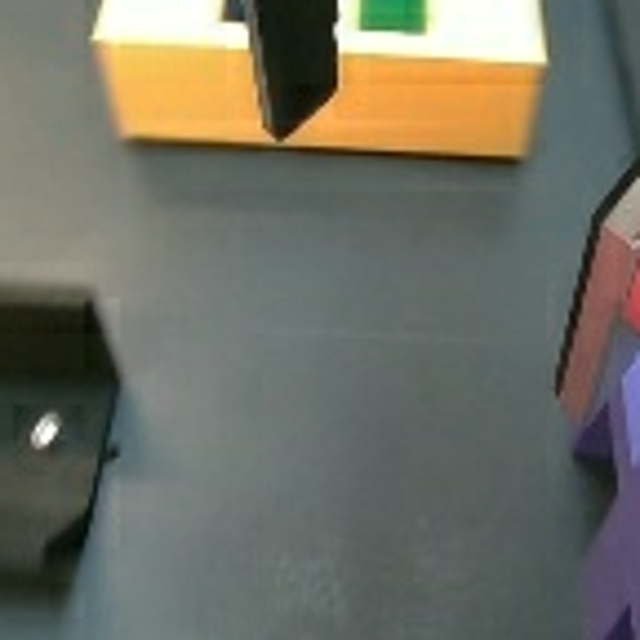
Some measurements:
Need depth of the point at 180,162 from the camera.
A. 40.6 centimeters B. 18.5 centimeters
A. 40.6 centimeters
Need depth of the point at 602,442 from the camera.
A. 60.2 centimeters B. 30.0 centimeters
B. 30.0 centimeters
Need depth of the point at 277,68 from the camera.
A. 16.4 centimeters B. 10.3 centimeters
A. 16.4 centimeters
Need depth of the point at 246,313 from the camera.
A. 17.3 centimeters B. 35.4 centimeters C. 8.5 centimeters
B. 35.4 centimeters
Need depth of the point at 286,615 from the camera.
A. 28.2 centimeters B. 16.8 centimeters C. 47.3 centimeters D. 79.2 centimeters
A. 28.2 centimeters
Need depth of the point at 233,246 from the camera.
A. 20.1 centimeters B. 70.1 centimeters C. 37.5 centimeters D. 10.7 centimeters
C. 37.5 centimeters
